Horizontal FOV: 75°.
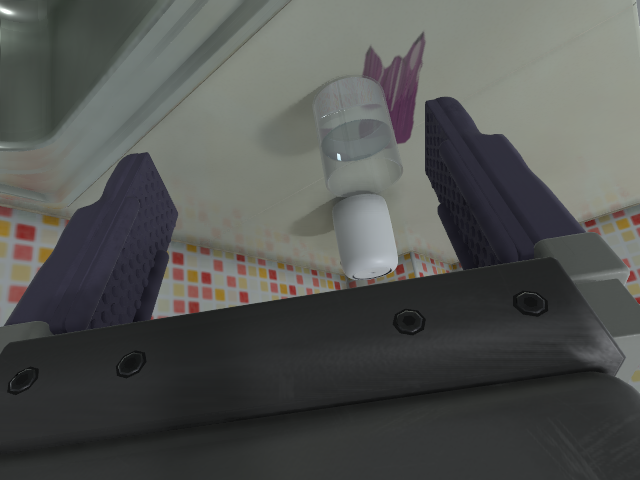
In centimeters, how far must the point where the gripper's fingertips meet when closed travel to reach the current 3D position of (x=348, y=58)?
24.0

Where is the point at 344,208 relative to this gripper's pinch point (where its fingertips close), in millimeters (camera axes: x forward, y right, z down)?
(422, 44, -15)

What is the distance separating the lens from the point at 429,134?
0.14m

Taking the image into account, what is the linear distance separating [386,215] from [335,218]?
0.07 meters

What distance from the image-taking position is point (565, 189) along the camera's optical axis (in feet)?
2.26

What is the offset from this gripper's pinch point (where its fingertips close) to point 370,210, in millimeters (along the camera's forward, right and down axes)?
(412, 78, -11)

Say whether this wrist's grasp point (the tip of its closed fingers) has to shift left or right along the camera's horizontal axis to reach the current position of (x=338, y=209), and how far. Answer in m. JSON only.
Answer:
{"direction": "right", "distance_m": 0.036}

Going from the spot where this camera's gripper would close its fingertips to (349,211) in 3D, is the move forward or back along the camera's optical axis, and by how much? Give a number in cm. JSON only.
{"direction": "forward", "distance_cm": 41.6}

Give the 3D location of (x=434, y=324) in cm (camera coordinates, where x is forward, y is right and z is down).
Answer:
(6.1, 1.7, 1.2)

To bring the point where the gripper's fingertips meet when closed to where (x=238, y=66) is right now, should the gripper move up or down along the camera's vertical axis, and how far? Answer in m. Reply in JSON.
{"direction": "up", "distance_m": 0.114}

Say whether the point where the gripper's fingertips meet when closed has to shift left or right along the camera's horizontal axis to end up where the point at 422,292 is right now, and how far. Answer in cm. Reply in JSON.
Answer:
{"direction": "right", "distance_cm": 2.6}

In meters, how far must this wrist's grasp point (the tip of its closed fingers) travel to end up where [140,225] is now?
0.06

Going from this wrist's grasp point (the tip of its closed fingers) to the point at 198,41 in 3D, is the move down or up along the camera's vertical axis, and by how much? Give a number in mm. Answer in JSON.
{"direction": "up", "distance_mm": 123}

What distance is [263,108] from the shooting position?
0.40 m

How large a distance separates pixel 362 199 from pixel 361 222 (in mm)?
34

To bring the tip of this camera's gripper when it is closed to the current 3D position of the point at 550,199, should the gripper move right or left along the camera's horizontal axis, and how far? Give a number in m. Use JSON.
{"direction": "right", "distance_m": 0.060}

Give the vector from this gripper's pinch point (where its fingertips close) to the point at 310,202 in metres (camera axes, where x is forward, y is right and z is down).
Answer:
(0.445, -0.004, -0.025)

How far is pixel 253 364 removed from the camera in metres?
0.06

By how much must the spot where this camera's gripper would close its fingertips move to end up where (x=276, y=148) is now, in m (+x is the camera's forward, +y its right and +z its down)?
(0.309, -0.038, -0.072)

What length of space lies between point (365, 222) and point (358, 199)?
0.04 metres
